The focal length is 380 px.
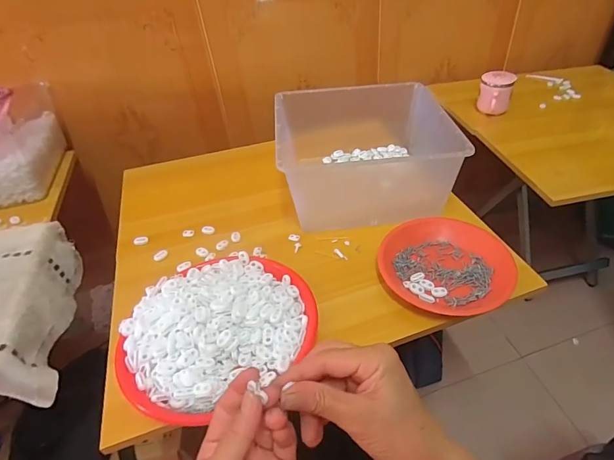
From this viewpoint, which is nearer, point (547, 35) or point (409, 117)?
point (409, 117)

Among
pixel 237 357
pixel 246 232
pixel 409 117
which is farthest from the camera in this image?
pixel 409 117

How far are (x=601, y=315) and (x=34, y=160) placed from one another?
1379mm

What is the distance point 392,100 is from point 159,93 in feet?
1.811

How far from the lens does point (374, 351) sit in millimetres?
282

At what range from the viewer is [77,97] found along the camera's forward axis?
35.93 inches

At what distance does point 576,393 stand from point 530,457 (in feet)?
0.765

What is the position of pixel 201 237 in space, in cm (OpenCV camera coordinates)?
(-17.5, 1.3, 66.8)

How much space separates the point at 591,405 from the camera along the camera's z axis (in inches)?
34.22

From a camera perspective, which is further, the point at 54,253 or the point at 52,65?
the point at 52,65

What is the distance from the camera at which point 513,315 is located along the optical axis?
1.007 meters

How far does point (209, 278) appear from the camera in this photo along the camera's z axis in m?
0.539

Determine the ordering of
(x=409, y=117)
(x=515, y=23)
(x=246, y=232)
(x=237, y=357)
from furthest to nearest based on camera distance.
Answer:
(x=515, y=23) > (x=409, y=117) > (x=246, y=232) > (x=237, y=357)

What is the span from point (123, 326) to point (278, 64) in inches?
29.15

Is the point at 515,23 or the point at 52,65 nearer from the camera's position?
the point at 52,65

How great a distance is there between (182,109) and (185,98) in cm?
2.9

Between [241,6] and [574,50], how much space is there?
1.022 metres

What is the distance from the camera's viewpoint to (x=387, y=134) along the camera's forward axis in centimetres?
82.1

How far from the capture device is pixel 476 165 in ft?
3.673

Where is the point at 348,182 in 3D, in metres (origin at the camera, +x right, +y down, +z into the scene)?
(0.083, -0.094, 0.747)

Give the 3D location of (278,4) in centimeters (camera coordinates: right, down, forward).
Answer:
(-6.4, -52.4, 89.9)

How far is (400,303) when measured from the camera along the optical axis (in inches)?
20.52

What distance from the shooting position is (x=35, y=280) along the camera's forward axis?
2.059 ft
